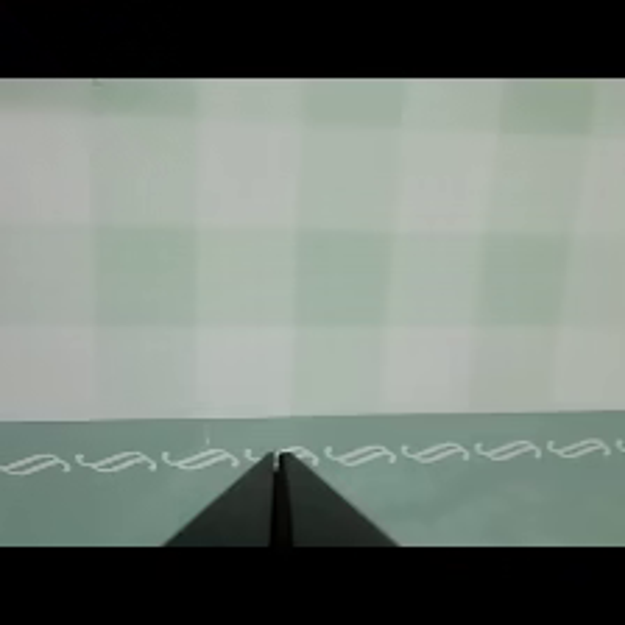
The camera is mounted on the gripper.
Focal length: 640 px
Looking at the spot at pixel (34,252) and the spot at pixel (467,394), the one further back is the spot at pixel (467,394).
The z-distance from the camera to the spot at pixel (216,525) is 140 mm.
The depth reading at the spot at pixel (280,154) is 262 mm.
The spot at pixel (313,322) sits 282 mm from the camera.
